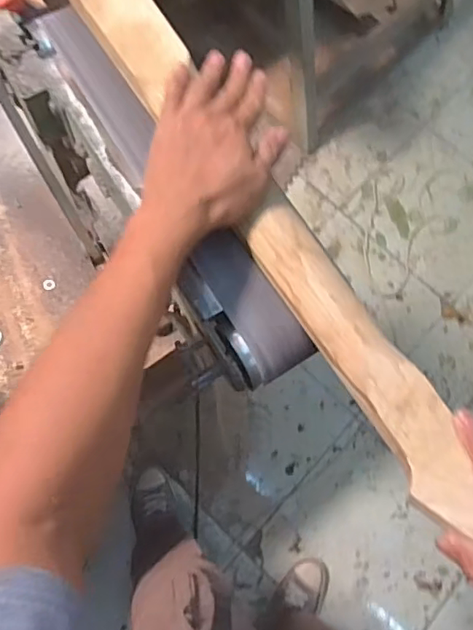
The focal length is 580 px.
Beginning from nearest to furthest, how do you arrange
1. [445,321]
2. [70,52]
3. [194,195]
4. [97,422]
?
[97,422] → [194,195] → [70,52] → [445,321]

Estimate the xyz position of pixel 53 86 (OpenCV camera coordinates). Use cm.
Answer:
(-16.6, -21.1, 51.7)

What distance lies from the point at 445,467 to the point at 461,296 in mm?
1210

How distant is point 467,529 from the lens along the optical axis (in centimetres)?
38.2

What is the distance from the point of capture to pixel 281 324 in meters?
0.46

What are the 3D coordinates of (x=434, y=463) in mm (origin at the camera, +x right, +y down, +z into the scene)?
(138, 100, 404)

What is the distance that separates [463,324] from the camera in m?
1.49

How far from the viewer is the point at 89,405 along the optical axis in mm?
340

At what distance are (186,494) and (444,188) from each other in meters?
1.07

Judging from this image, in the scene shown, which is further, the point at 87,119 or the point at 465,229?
the point at 465,229

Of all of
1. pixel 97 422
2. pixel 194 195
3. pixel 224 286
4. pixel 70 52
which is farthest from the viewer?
pixel 70 52

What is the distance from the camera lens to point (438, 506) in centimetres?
39.1

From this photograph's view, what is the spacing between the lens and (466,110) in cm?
164.4

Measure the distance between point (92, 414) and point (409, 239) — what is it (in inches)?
53.26

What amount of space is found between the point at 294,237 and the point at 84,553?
0.26 metres

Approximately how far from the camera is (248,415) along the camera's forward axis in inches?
55.26

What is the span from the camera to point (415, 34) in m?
1.66

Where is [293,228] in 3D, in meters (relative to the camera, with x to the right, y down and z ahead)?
(0.047, -0.072, 0.459)

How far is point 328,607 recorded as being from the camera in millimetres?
1291

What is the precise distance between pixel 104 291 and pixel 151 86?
0.21 meters

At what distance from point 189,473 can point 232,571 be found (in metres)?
0.23

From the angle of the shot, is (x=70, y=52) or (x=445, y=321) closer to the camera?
(x=70, y=52)
